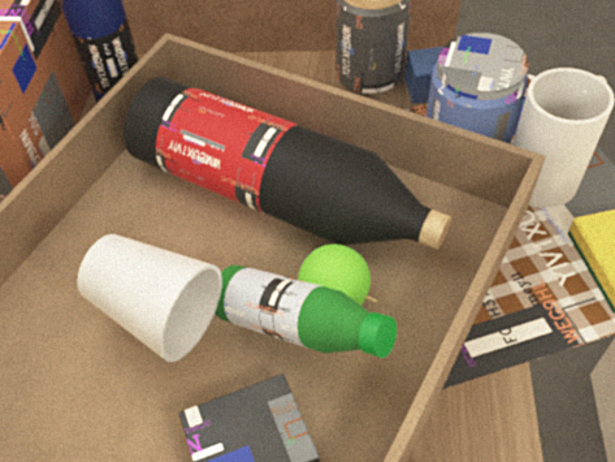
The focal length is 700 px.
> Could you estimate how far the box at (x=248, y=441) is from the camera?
About 52.2 centimeters
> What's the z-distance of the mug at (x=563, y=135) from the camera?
About 60.2 centimeters
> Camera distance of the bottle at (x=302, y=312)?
About 52.3 centimeters
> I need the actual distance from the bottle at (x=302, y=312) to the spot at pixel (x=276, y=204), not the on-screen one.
About 13.1 centimeters
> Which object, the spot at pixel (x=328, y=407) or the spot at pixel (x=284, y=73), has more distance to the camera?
The spot at pixel (x=284, y=73)
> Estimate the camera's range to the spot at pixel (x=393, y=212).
About 59.7 centimeters
